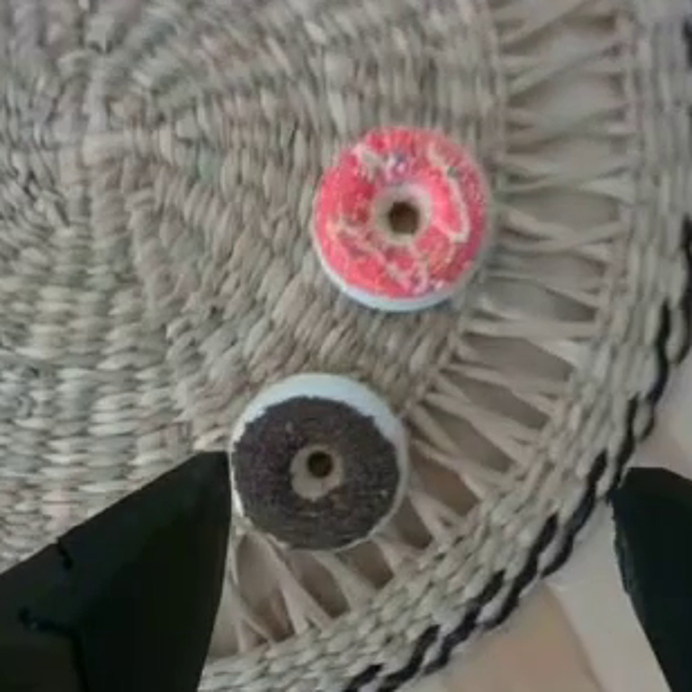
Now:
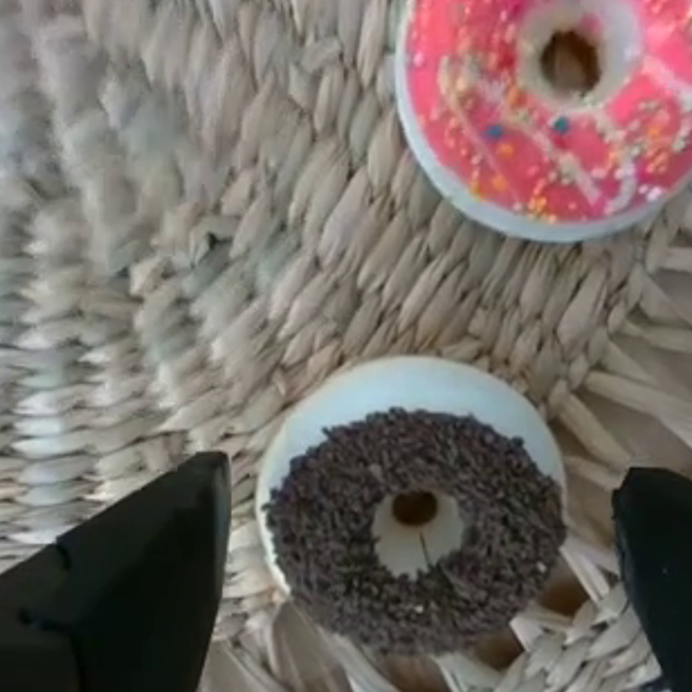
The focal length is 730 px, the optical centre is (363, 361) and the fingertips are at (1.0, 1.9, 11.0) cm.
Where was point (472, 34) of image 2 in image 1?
[343, 204]
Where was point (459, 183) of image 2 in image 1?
[338, 278]
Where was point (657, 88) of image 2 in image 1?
[438, 231]
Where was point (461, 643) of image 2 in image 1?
[338, 540]
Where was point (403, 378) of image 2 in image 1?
[310, 383]
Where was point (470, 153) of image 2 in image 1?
[343, 262]
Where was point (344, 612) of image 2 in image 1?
[271, 514]
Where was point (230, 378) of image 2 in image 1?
[218, 390]
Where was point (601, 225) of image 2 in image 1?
[416, 302]
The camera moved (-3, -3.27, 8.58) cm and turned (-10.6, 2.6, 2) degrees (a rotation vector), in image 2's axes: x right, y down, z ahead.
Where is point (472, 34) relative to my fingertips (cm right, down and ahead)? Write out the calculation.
In image 1: (343, 204)
Lens distortion: small
Without the rotation = (343, 204) rotated by (10.6, -2.6, -2) degrees = (299, 56)
Parallax in x = 299 − 472 = -173 px
Pixels from centre = 299 − 363 = -64 px
Depth = (focal length × move right − pixels from centre × move ahead) / parallax = (730 × (-3) − (-64) × 8.58) / (-173) = (-2190 − (-549.12)) / (-173) = -1640.88 / (-173) = 9.5 cm
Right of the camera = (x − centre x) × depth / focal length = (472 − 363) × 9.5 / 730 = 1.4 cm
Down from the camera = (y − centre y) × depth / focal length = (34 − 361) × 9.5 / 730 = -4.3 cm
From the fingertips = (right, down, depth) − fingertips = (1.4, -4.3, 9.5) − (1.0, 1.9, 11.0) = (0.4, -6.2, -1.5) cm
Between the fingers? no
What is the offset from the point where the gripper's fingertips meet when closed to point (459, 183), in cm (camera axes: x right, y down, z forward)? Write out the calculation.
In image 1: (338, 278)
Lens distortion: small
Without the rotation = (338, 278) rotated by (10.6, -2.6, -2) degrees = (298, 138)
Parallax in x = 298 − 459 = -161 px
Pixels from centre = 298 − 363 = -65 px
Depth = (focal length × move right − pixels from centre × move ahead) / parallax = (730 × (-3) − (-65) × 8.58) / (-161) = (-2190 − (-557.7)) / (-161) = -1632.3 / (-161) = 10.1 cm
Right of the camera = (x − centre x) × depth / focal length = (459 − 363) × 10.1 / 730 = 1.3 cm
Down from the camera = (y − centre y) × depth / focal length = (183 − 361) × 10.1 / 730 = -2.5 cm
From the fingertips = (right, down, depth) − fingertips = (1.3, -2.5, 10.1) − (1.0, 1.9, 11.0) = (0.3, -4.4, -0.9) cm
Between the fingers? no
